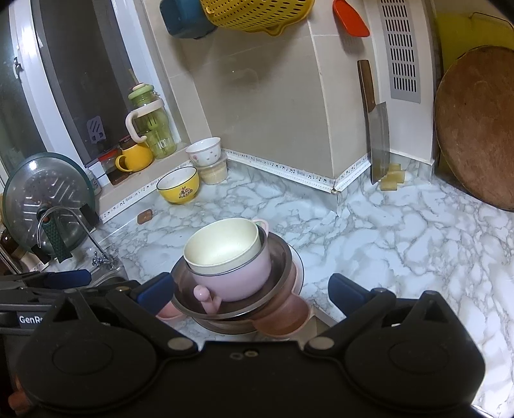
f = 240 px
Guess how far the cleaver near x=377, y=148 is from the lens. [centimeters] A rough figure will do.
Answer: 50
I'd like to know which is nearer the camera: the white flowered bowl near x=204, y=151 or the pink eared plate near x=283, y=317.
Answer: pink eared plate
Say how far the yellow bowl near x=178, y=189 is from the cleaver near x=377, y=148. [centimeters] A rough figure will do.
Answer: 52
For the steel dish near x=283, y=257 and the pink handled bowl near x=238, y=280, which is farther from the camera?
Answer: steel dish
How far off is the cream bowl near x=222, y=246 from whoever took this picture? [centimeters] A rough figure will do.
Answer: 38
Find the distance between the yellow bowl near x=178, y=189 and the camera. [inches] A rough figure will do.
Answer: 25
